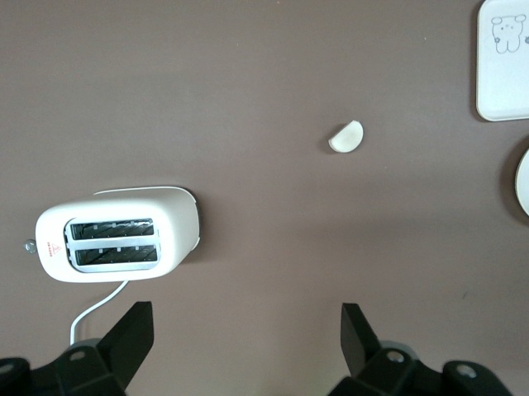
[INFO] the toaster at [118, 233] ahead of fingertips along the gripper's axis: 35 cm
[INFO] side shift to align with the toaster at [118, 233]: left by 23 cm
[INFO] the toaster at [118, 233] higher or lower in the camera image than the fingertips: higher
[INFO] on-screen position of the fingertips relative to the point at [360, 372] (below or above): above
